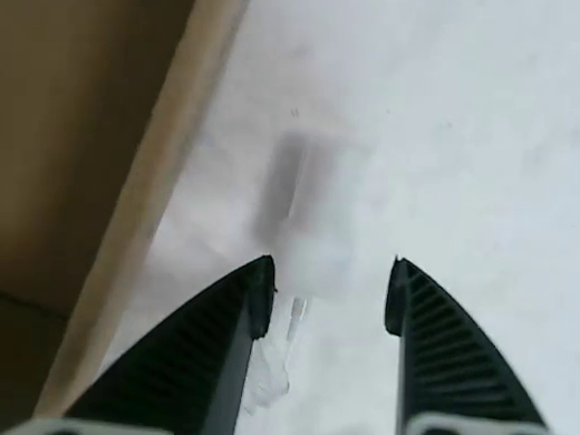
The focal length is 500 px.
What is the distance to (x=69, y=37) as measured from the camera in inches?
5.58

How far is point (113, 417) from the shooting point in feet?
0.277

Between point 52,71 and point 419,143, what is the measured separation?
0.108 metres

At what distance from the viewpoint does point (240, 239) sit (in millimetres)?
157

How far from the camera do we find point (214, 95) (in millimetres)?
148

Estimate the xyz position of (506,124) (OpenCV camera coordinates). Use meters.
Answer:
(0.067, -0.029, 0.153)

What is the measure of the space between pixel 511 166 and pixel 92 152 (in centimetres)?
12.7

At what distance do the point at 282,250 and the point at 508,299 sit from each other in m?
0.077

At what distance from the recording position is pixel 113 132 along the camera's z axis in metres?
0.147

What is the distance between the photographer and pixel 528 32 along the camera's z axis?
0.485ft

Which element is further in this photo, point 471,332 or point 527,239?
point 527,239

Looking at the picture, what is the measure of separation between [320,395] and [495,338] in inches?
2.47

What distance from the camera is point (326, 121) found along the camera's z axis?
151 mm

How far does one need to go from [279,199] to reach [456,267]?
0.204 ft

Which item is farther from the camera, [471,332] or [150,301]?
[150,301]

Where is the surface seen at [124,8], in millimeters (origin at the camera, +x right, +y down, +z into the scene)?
(-45, -57, 141)

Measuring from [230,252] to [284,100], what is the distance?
50mm

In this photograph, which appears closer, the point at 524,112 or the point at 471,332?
the point at 471,332

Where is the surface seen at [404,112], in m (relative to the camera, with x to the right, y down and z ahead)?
(0.035, -0.032, 0.151)

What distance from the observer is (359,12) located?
145 millimetres

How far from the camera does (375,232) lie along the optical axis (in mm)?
159
